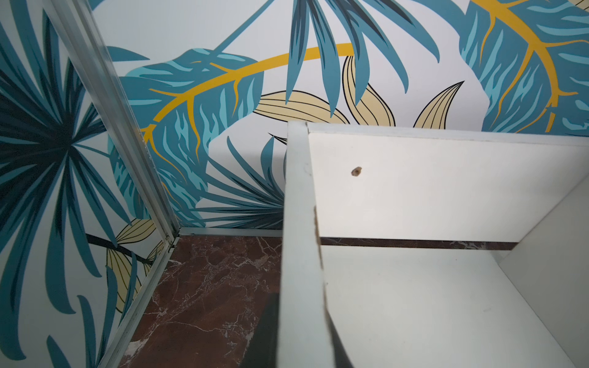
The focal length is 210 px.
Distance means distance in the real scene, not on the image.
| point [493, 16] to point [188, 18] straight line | 17.2 inches |
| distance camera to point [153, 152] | 16.1 inches |
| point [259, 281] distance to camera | 16.4 inches |
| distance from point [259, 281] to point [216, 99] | 13.2 inches |
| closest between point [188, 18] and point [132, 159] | point [188, 18] |
